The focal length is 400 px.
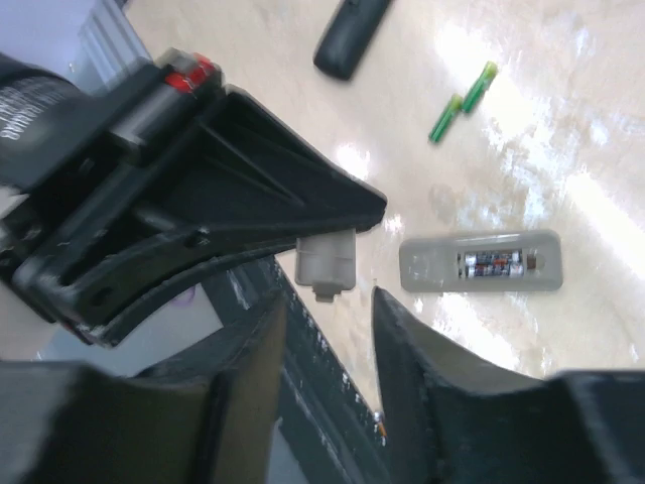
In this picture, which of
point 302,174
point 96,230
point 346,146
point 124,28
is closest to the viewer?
point 96,230

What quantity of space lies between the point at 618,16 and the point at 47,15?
2.289 feet

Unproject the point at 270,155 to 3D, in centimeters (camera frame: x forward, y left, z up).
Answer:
(16.0, 2.4, 3.7)

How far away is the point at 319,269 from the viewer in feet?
0.495

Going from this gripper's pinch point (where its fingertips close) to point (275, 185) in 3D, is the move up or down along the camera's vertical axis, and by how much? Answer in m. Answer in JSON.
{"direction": "up", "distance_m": 0.042}

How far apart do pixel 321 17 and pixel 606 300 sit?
0.378 m

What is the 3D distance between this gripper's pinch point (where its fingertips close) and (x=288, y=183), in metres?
0.046

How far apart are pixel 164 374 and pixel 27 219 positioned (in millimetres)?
71

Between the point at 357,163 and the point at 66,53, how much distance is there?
0.542 metres

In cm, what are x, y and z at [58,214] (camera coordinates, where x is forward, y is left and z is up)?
(11.9, 8.3, 1.0)

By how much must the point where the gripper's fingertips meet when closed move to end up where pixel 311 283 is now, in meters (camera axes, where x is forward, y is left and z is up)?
(0.001, 0.006, 0.004)

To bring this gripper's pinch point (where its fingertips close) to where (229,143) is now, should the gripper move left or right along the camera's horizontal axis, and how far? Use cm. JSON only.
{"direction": "left", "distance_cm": 3.6}

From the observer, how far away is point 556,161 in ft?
1.041

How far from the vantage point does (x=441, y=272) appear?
343 mm

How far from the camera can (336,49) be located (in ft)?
1.260

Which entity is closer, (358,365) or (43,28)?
(358,365)

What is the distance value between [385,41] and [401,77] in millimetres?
40

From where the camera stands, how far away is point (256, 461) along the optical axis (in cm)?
9.3

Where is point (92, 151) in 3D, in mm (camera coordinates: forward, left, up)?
(121, 74, 30)

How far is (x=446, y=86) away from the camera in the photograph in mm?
356

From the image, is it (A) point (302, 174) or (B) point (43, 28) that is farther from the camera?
(B) point (43, 28)

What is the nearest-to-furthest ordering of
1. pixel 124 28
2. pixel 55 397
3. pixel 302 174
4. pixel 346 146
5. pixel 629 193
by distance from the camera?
pixel 55 397
pixel 302 174
pixel 629 193
pixel 346 146
pixel 124 28

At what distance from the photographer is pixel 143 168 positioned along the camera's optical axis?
12.8 cm

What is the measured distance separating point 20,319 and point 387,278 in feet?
1.008

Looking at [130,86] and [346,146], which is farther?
[346,146]

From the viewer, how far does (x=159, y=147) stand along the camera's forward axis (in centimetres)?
13.1

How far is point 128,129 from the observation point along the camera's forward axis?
0.124 m
